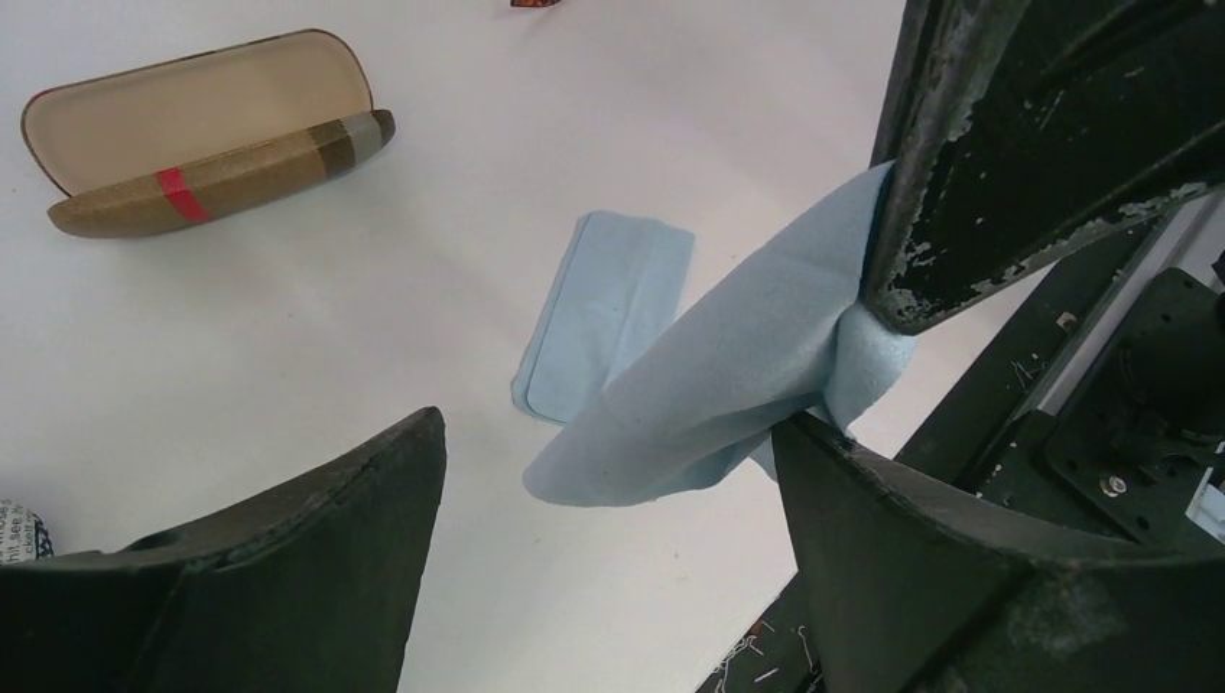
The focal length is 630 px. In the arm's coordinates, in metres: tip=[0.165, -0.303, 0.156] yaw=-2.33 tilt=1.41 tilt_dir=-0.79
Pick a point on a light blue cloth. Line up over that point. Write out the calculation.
Light blue cloth: at (780, 350)
Going straight down, the gripper lands at: (608, 424)
Gap right in the image ≈ 0.024 m
Gap up in the image ≈ -0.005 m (measured in the arm's xy plane; from this camera angle, the point appears above the landing spot)
Image right, in the arm's axes = (cos(yaw), sin(yaw)) = (cos(-2.33), sin(-2.33)) = (-0.688, -0.725)
Image up, in the arm's axes = (-sin(yaw), cos(yaw)) = (0.725, -0.688)
Move = gap right * image right + gap up * image up = 0.024 * (-0.688, -0.725) + (-0.005) * (0.725, -0.688) = (-0.020, -0.014) m
Target = tip + move = (0.165, -0.303) + (-0.020, -0.014) = (0.145, -0.317) m
Length of the move = sqrt((-0.020)^2 + (-0.014)^2) = 0.024 m
Lined up before the move (within 0.02 m)? 0.024 >= 0.02, so no
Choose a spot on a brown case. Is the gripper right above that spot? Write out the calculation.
Brown case: at (181, 140)
Going straight down, the gripper lands at: (608, 424)
Gap right in the image ≈ -0.197 m
Gap up in the image ≈ 0.183 m
Image right, in the arm's axes = (cos(yaw), sin(yaw)) = (cos(-2.33), sin(-2.33)) = (-0.688, -0.725)
Image up, in the arm's axes = (-sin(yaw), cos(yaw)) = (0.725, -0.688)
Move = gap right * image right + gap up * image up = -0.197 * (-0.688, -0.725) + 0.183 * (0.725, -0.688) = (0.268, 0.017) m
Target = tip + move = (0.165, -0.303) + (0.268, 0.017) = (0.433, -0.286) m
Length of the move = sqrt(0.268^2 + 0.017^2) = 0.269 m
Lined up (within 0.02 m)? 0.269 >= 0.02, so no
